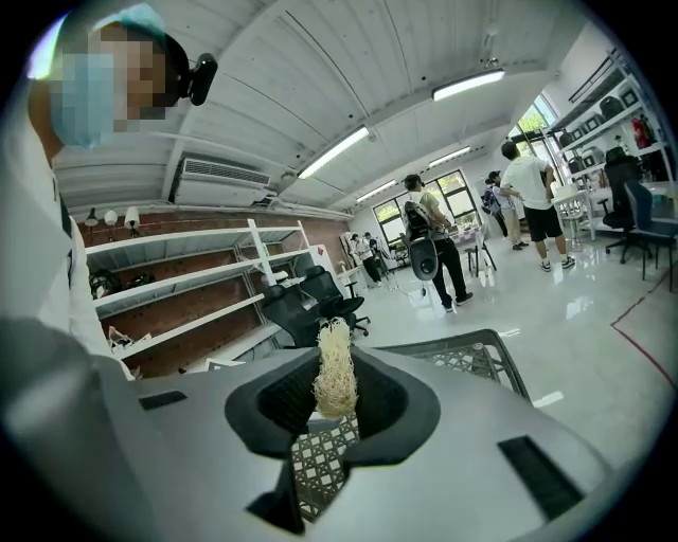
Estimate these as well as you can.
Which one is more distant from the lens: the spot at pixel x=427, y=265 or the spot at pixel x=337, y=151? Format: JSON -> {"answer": "spot at pixel x=337, y=151"}
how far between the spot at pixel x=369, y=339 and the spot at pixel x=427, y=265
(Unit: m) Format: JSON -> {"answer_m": 1.14}
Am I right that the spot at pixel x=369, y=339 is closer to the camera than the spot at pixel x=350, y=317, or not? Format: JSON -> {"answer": false}
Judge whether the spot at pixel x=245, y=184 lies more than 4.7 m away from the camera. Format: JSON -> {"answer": false}
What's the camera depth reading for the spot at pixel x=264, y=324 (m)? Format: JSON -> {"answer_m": 2.13}
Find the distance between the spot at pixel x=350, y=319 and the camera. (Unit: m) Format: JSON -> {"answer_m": 1.55}
